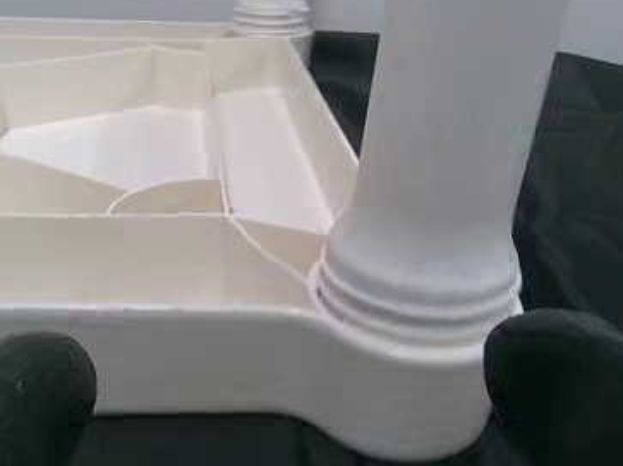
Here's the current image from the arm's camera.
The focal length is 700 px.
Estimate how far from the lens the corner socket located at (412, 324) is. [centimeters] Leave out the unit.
14.5
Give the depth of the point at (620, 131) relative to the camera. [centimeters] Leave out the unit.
37.8
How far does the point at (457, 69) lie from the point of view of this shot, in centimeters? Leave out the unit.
12.8
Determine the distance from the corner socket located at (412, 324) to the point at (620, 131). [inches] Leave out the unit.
10.9
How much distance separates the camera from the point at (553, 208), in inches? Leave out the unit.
11.2
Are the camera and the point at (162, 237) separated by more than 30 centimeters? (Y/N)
N.
